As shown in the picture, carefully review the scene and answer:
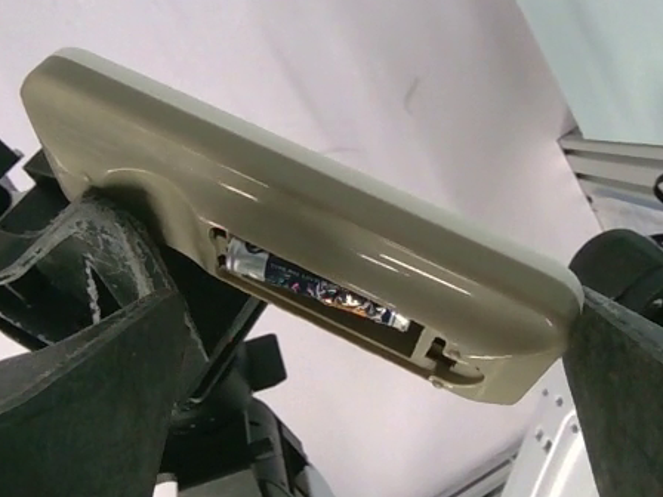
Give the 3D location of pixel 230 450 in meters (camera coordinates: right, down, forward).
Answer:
(-0.047, 0.095, 0.308)

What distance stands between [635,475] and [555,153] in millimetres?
607

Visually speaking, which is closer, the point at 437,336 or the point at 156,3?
the point at 437,336

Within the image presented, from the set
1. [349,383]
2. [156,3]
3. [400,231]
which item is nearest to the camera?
[400,231]

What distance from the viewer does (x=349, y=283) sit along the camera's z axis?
13.1cm

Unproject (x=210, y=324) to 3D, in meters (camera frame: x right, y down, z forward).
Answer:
(-0.038, 0.024, 0.205)

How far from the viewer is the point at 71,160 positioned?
14.7 centimetres

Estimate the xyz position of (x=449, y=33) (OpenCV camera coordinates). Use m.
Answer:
(0.119, -0.217, 0.626)

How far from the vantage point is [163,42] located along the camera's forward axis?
0.60 meters

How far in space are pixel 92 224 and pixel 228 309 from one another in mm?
71

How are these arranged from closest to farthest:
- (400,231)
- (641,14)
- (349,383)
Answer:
(400,231) → (641,14) → (349,383)

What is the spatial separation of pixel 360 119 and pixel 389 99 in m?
0.04

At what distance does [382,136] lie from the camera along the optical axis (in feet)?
2.11

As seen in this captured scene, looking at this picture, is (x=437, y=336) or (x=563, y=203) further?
(x=563, y=203)

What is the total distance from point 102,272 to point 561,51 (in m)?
0.48

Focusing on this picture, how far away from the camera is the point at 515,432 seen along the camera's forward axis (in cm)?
72.5

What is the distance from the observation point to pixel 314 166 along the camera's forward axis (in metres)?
0.13

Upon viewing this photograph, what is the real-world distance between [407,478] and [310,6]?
1.697ft

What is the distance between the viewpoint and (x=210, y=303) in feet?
0.68

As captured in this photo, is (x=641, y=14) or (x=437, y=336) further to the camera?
(x=641, y=14)

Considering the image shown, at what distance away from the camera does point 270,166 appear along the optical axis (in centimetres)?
12.9

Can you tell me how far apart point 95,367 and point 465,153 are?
0.59m

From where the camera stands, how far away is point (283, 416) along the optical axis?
2.266 ft
